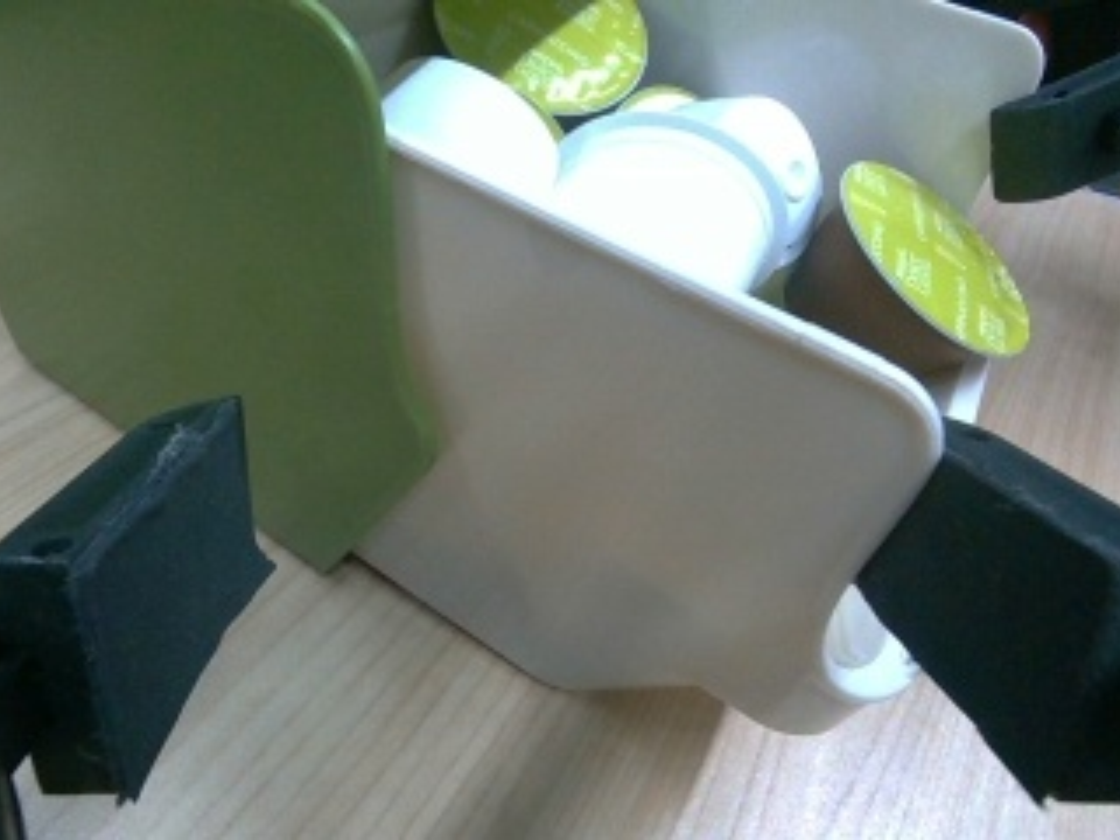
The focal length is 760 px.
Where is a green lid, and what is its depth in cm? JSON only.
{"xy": [568, 57], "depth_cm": 18.6}
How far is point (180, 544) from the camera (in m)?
0.083
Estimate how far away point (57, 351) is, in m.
0.196
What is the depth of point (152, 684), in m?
0.077
